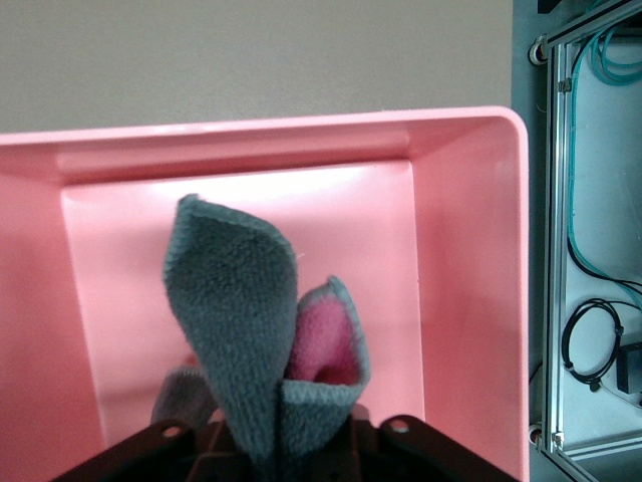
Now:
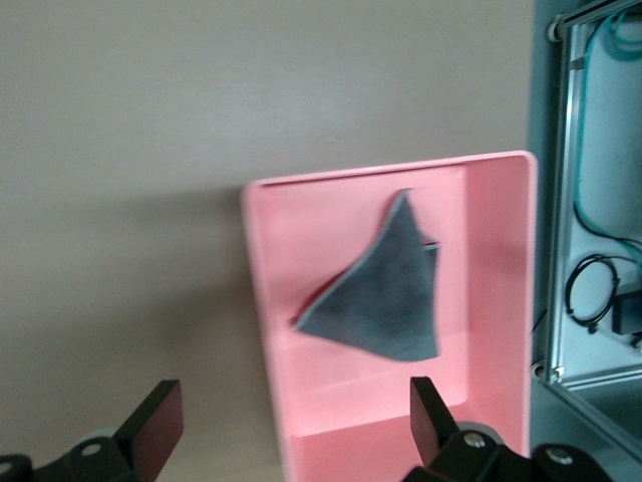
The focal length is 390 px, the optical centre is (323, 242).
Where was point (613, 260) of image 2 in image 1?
[614, 305]
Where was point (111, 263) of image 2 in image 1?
out of view
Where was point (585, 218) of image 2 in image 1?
[580, 257]
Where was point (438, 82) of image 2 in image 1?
[366, 29]
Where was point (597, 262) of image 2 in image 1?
[596, 308]
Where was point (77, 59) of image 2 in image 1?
out of view
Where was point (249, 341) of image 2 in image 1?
hidden
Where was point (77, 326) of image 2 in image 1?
out of view
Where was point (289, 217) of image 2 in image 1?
[113, 237]
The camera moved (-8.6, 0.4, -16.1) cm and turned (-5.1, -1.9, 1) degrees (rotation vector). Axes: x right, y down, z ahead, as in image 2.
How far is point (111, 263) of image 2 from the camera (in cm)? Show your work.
In image 1: out of view, so can't triangulate
Estimated depth: about 38.5 cm
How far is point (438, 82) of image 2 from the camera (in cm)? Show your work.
In image 1: (366, 29)
Lens distortion: small
With the camera's turn undone = (366, 29) rotated by (5.1, 1.9, -1) degrees = (378, -20)
Parallax in y = -20 - 82 = -102 px
Pixels from centre = -20 - 242 = -262 px
Depth = (focal length * move down - pixels from centre * move ahead) / parallax = (390 * 0.4 - (-262) * (-16.1)) / (-102) = (156 - 4218.2) / (-102) = -4062.2 / (-102) = 39.8 cm
